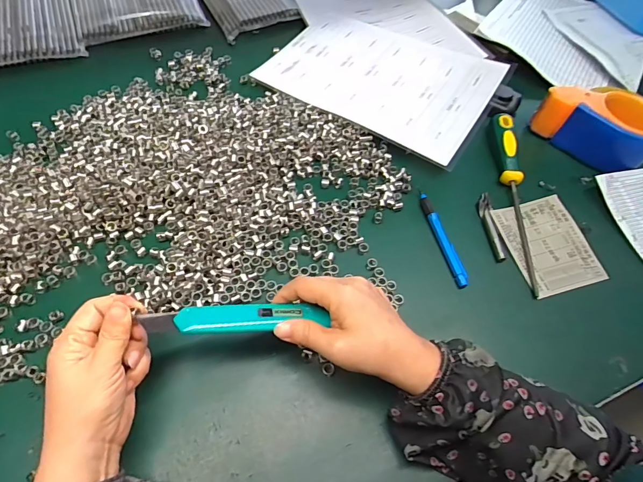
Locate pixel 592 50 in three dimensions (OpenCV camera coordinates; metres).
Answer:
(0.459, -0.322, 0.673)

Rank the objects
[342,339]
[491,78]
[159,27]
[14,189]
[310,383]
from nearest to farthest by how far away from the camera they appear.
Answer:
[342,339]
[310,383]
[14,189]
[491,78]
[159,27]

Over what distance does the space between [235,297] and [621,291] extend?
40.6 cm

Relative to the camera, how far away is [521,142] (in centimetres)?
56.3

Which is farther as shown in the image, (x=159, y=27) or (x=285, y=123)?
(x=159, y=27)

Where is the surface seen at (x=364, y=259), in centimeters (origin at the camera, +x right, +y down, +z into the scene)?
(4.6, 1.9, 42.4)

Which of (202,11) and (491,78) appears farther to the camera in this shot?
(202,11)

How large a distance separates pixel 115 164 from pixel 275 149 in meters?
0.18

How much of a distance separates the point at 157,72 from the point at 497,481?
61.2 centimetres

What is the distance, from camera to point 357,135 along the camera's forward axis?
507 mm

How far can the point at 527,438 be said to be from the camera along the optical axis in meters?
0.28

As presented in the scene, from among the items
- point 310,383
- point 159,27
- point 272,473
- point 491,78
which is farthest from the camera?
point 159,27

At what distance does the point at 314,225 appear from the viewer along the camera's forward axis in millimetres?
435

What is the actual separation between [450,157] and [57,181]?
449 mm

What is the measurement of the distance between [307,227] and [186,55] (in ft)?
1.14

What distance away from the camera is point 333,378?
14.06 inches

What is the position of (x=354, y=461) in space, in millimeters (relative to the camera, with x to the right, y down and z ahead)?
(27, 181, 326)

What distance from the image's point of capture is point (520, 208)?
18.48 inches

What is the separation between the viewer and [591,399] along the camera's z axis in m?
0.38

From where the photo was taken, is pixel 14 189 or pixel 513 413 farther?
pixel 14 189

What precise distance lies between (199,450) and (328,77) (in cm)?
47.5

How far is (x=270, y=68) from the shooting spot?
1.864ft

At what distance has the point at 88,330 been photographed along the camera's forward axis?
0.940 feet
